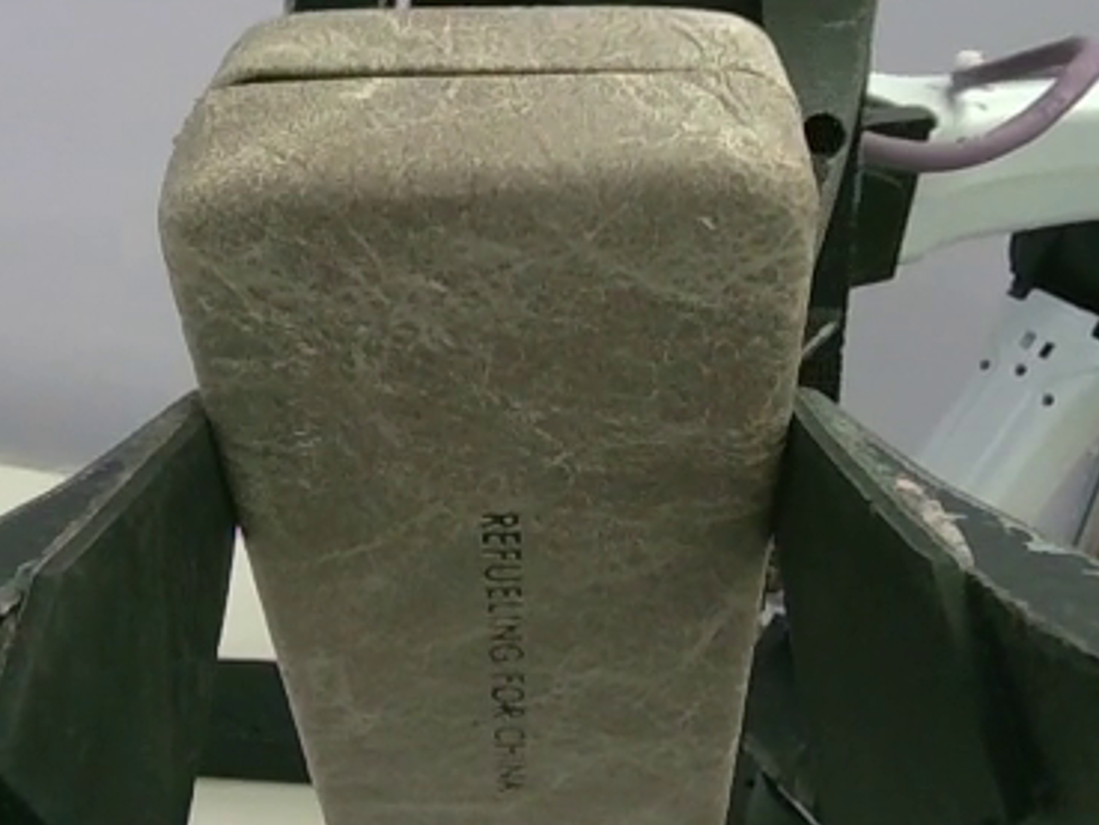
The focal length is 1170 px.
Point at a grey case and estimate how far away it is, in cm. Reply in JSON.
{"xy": [492, 248], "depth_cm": 11.1}
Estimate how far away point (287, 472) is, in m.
0.13
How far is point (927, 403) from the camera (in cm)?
81.9
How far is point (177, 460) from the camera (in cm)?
11.7
